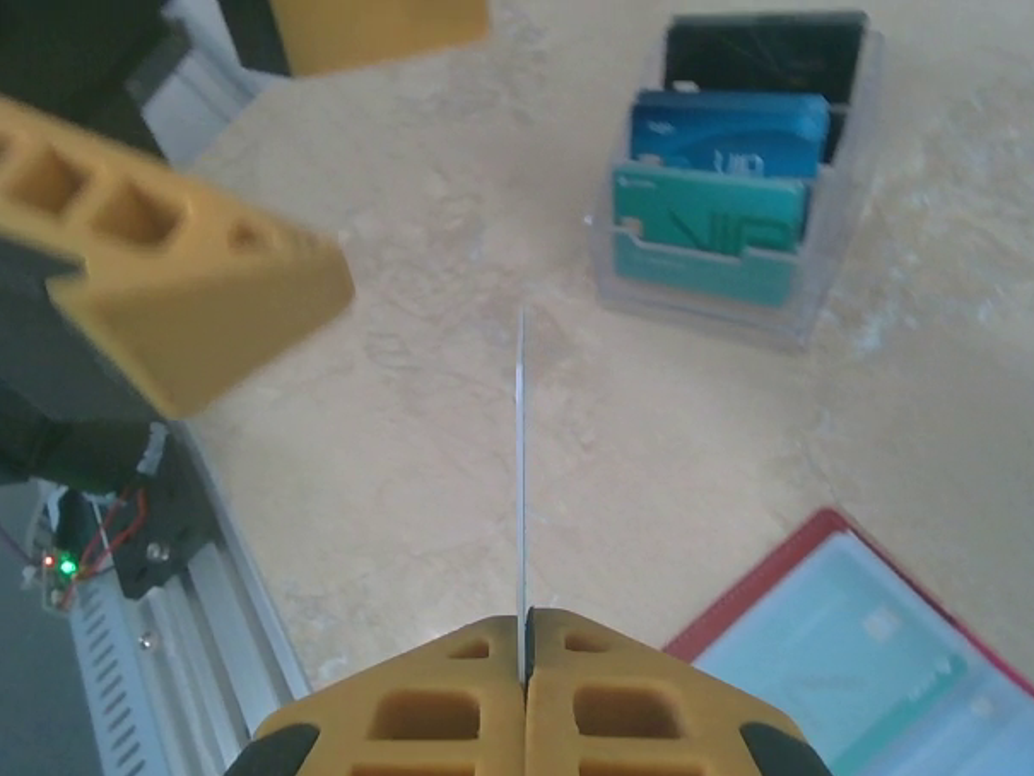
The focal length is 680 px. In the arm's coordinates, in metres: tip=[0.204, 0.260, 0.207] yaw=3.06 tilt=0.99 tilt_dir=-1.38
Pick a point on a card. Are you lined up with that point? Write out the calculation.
Card: pixel (737, 134)
Spot straight below the gripper: (727, 708)
Offset right in the picture ≈ 0.041 m
Offset up in the picture ≈ 0.225 m
Picture right, in the arm's axes = (cos(yaw), sin(yaw)) = (cos(3.06), sin(3.06)) = (-0.997, 0.082)
Picture up, in the arm's axes = (-sin(yaw), cos(yaw)) = (-0.082, -0.997)
Move = offset right × picture right + offset up × picture up = 0.041 × (-0.997, 0.082) + 0.225 × (-0.082, -0.997) = (-0.059, -0.221) m
New position = tip + move = (0.204, 0.260) + (-0.059, -0.221) = (0.145, 0.039) m
Distance to move = √((-0.059)² + (-0.221)²) = 0.229 m
Lined up (within 0.02 m)? 0.229 ≥ 0.02, so no
